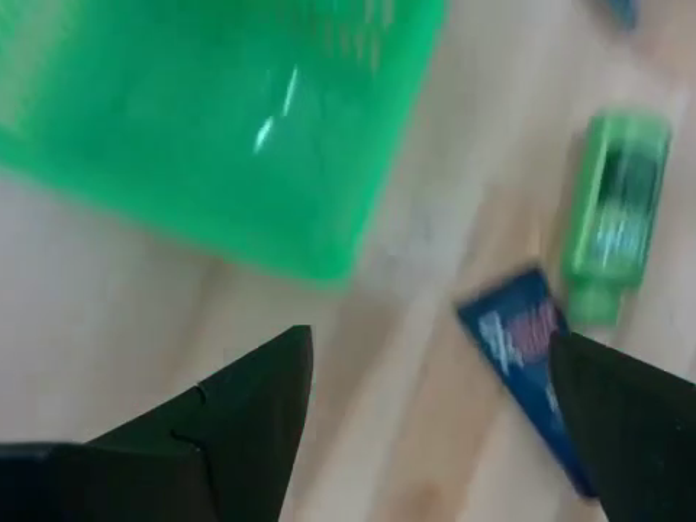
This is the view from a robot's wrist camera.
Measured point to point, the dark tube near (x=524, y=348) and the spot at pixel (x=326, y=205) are 108 millimeters apart.
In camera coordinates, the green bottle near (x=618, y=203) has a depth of 194 millimeters.
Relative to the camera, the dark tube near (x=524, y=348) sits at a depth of 201 millimeters.
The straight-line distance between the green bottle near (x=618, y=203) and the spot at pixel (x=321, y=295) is 136 millimeters.
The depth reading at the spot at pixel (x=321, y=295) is 207 millimeters.
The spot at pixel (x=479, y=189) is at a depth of 215 millimeters.
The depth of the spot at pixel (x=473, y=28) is 219 millimeters.
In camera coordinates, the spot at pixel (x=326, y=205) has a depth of 208 millimeters.
